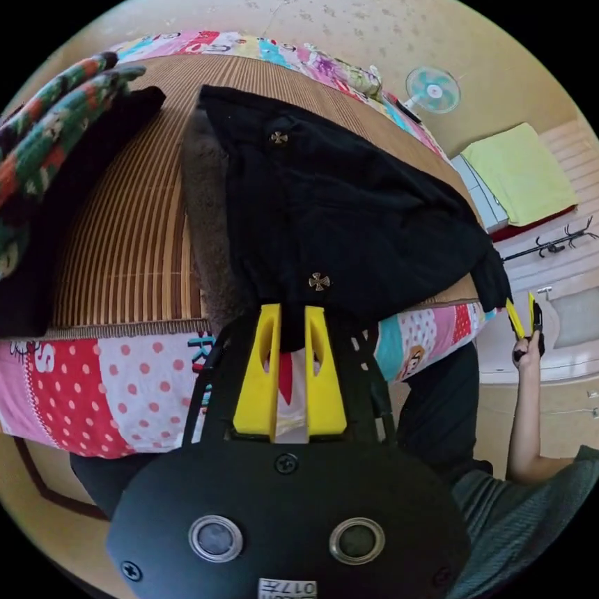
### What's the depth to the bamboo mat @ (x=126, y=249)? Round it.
I'd estimate 0.15m.

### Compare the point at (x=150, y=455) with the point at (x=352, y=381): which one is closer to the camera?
The point at (x=352, y=381) is nearer the lens.

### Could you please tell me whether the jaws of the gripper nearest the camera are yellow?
Yes, the jaws of the nearest gripper are yellow.

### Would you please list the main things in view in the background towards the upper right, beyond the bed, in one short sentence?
There is a fan, a yellow-green cloth draped over a pale box-like object, and a black rack with hooks.

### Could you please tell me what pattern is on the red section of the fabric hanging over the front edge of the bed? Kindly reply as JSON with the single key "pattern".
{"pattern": "polka dots"}

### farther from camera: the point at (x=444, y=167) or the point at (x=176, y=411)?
The point at (x=444, y=167) is the farther one.

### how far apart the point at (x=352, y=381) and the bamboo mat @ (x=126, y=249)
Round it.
About 0.23m.

